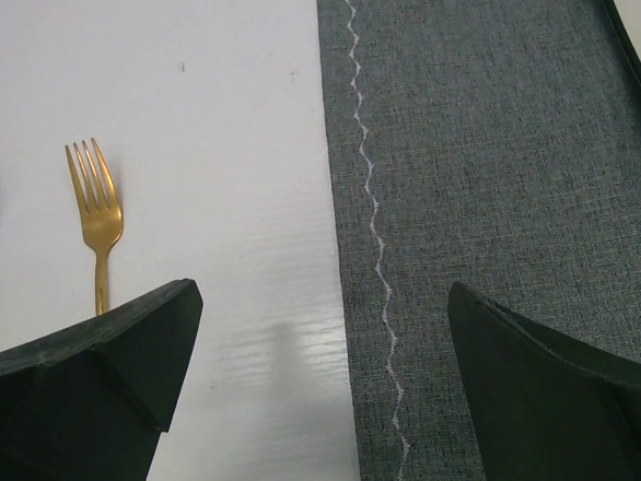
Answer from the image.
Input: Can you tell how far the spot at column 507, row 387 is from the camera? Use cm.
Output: Close to 9.8 cm.
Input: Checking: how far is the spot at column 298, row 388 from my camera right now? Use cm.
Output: Its depth is about 20.2 cm.
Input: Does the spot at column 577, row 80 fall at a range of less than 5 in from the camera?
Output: No
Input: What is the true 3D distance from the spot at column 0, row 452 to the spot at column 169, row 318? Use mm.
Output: That's roughly 62 mm.
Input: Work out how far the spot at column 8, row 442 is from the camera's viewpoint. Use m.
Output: It's 0.067 m away.
